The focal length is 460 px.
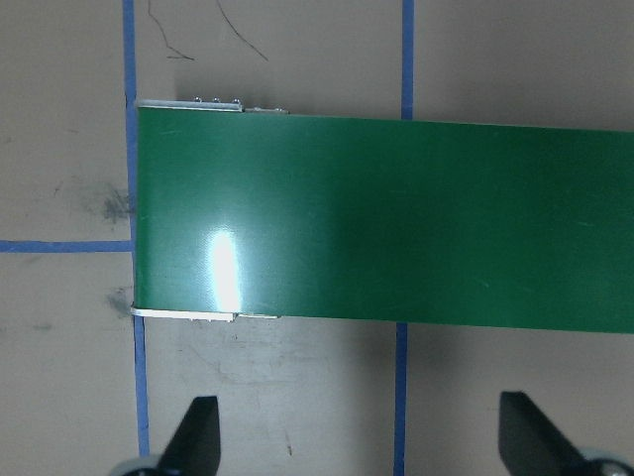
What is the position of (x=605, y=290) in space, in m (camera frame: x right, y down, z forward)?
(0.220, 0.041, 0.354)

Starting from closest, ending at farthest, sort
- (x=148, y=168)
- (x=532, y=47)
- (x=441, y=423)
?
(x=148, y=168)
(x=532, y=47)
(x=441, y=423)

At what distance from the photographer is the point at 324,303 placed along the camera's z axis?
35.4cm

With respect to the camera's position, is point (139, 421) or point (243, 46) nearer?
point (243, 46)

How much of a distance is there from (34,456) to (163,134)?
1.127ft

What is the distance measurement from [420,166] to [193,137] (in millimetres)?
173

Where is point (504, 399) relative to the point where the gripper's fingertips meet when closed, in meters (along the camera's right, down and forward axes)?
(0.045, -0.008, -0.018)

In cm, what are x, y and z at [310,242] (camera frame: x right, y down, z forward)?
(-0.8, 0.4, 35.3)

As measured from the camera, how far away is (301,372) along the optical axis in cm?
42.8

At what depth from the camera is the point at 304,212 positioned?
0.352 metres

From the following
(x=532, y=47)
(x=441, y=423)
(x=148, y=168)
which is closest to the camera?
(x=148, y=168)

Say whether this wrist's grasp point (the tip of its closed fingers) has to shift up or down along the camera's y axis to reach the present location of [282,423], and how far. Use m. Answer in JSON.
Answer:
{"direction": "down", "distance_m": 0.118}

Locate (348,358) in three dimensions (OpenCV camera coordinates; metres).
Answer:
(0.025, 0.113, 0.426)

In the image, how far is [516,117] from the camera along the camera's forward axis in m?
0.406

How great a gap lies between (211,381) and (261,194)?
7.65 inches

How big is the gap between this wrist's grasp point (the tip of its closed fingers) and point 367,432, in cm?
30.2

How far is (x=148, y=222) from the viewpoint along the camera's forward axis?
35.0 cm

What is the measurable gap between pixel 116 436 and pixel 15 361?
11.9 cm

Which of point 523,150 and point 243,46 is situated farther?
point 243,46

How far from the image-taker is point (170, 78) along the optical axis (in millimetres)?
407

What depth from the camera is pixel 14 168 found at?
1.363 ft

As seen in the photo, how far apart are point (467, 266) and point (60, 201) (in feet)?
1.182

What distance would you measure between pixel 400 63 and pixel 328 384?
298mm

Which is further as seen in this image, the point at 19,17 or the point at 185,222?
the point at 19,17

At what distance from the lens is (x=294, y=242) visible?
1.158 ft

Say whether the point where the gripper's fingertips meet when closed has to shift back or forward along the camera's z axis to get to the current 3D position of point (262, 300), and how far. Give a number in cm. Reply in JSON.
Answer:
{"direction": "forward", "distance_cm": 19.3}

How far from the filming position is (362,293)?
0.354m
